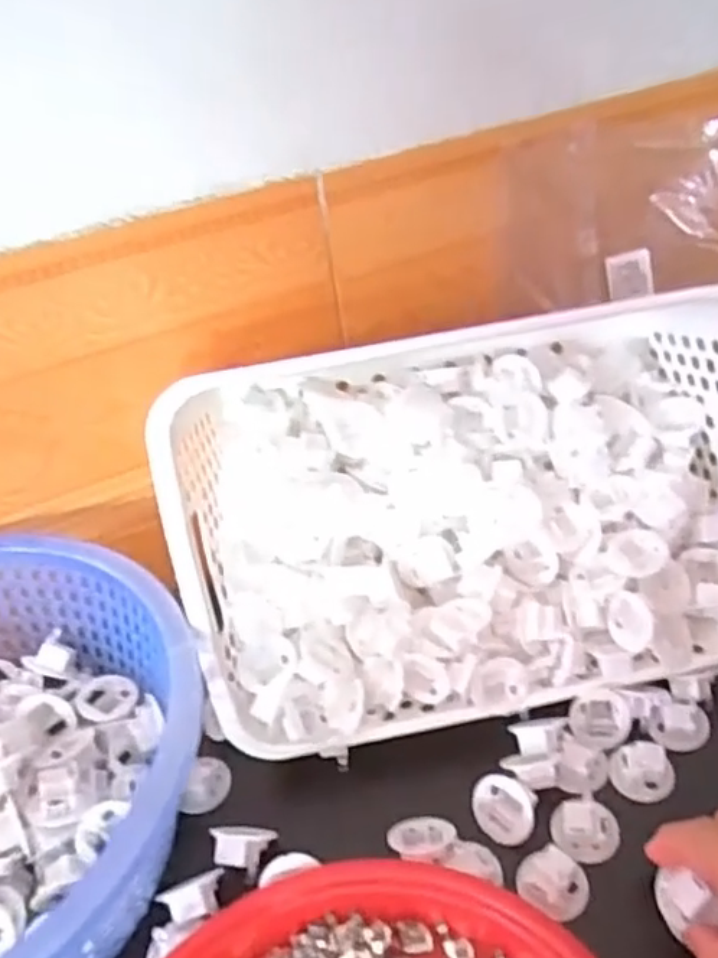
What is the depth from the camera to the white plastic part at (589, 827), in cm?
41.5
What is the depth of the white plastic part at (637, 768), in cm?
43.8
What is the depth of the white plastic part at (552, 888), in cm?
39.2
